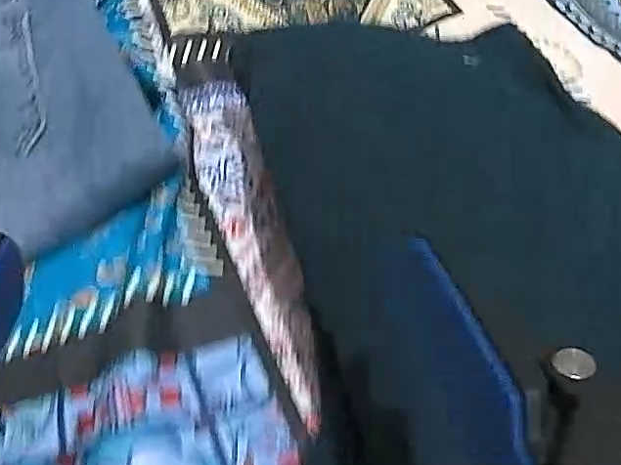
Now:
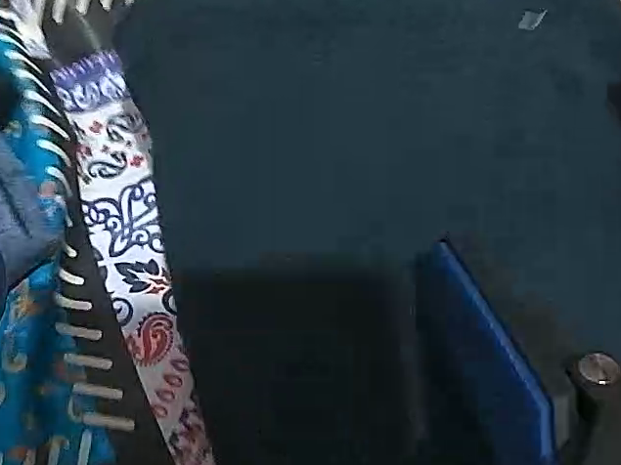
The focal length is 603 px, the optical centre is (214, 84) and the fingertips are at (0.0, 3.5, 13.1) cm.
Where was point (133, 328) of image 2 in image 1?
[224, 221]
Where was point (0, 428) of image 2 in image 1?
[136, 268]
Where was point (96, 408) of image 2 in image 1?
[199, 261]
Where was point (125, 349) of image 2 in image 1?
[219, 230]
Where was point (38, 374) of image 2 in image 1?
[166, 238]
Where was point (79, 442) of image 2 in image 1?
[186, 278]
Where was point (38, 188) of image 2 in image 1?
[173, 140]
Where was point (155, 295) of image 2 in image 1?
[239, 206]
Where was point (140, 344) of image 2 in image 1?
[228, 229]
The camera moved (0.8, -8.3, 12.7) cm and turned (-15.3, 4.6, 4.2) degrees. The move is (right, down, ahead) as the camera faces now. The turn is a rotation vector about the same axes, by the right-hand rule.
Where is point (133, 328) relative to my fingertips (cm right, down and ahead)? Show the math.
In image 1: (224, 221)
Lens distortion: large, but it has little effect on this depth
With the camera's turn undone = (224, 221) rotated by (15.3, -4.6, -4.2) degrees = (180, 59)
Shift in y = 59 - 328 = -269 px
Pixels from centre = 59 - 84 = -25 px
Depth = (focal length · move down - pixels from centre · move ahead) / shift = (603 · (-8.3) - (-25) · 12.7) / (-269) = (-5004.9 - (-317.5)) / (-269) = -4687.4 / (-269) = 17.4 cm
Right of the camera ≈ -2.5 cm
Down from the camera ≈ 7.5 cm
From the fingertips = (right, down, depth) - fingertips = (-2.5, 7.5, 17.4) - (0.0, 3.5, 13.1) = (-2.5, 4.0, 4.3) cm
Between the fingers? no
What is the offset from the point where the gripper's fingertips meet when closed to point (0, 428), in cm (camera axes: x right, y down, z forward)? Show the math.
In image 1: (136, 268)
Lens distortion: too large to triangulate
Depth by eye ≈ 13.6 cm
Right of the camera ≈ -5.8 cm
Down from the camera ≈ 9.3 cm
From the fingertips = (right, down, depth) - fingertips = (-5.8, 9.3, 13.6) - (0.0, 3.5, 13.1) = (-5.8, 5.8, 0.5) cm
Between the fingers? no
